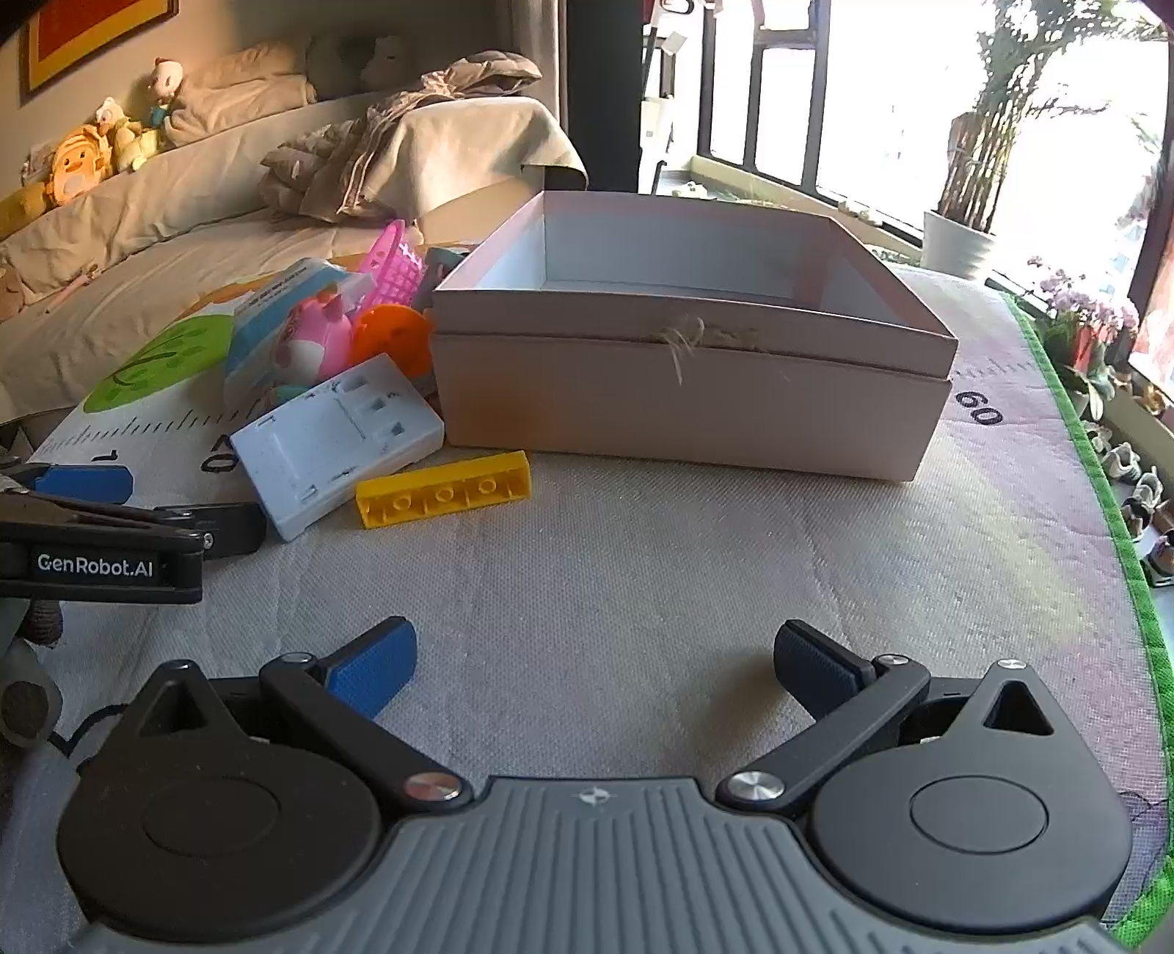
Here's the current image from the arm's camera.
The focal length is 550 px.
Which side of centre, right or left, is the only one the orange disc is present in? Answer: Left
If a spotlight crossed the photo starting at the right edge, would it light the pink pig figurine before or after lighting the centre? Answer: After
